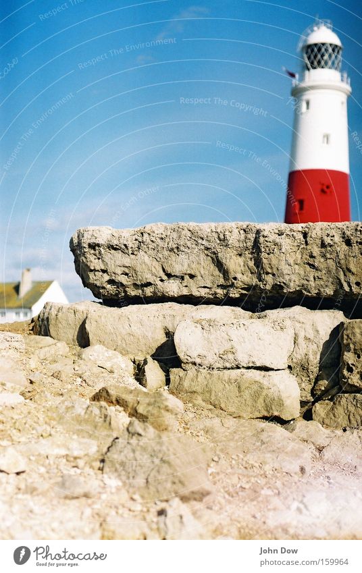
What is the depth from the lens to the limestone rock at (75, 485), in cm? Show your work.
Opposite edges: (55, 486), (94, 486)
Physical span parallel to the image plane: about 36.8 cm
Span in the image = 94 - 55 = 39 px
Focal length: about 670 px
Depth = focal length * physical span / span in the image = 670 * 36.8 / 39 = 632.2 cm
